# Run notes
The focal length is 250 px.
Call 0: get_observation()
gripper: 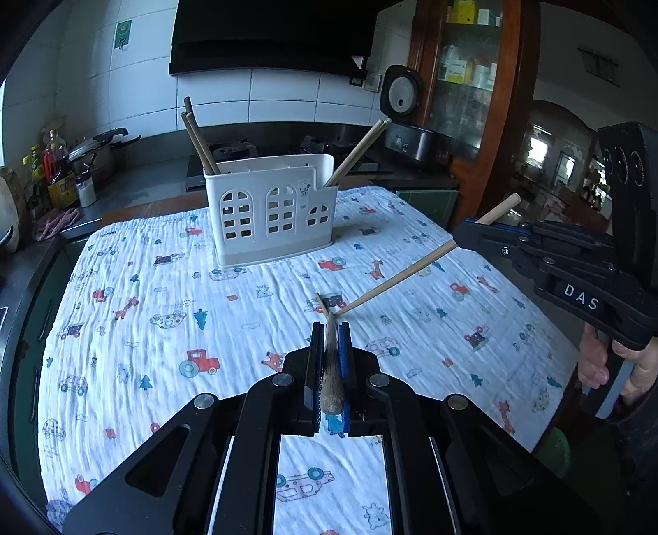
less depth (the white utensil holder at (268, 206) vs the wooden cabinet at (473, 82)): the white utensil holder
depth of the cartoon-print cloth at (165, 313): 0.269 m
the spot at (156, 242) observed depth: 0.385 m
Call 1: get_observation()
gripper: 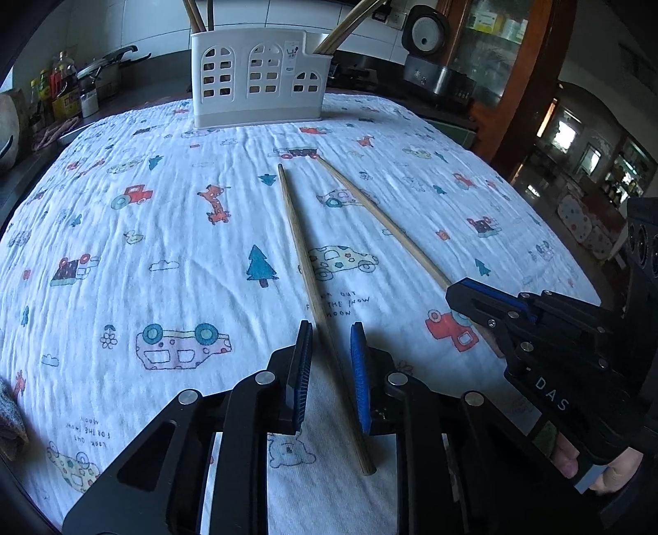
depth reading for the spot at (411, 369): 0.123 m
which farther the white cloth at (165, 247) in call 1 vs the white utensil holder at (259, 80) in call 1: the white utensil holder
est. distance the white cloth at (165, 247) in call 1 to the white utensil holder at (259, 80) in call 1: 0.255 m
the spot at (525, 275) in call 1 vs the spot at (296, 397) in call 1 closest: the spot at (296, 397) in call 1
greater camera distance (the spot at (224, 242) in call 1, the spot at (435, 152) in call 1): the spot at (435, 152) in call 1
